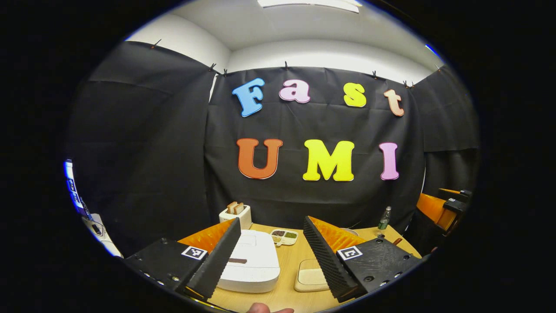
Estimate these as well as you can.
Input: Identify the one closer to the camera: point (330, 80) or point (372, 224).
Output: point (372, 224)
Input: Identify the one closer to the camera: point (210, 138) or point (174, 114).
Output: point (174, 114)
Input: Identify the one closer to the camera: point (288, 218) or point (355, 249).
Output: point (355, 249)
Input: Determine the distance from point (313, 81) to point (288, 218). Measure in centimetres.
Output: 111.9
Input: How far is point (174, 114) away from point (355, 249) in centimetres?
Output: 102.4
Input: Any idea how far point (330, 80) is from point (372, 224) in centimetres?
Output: 123.9
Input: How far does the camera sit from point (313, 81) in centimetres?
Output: 86.7
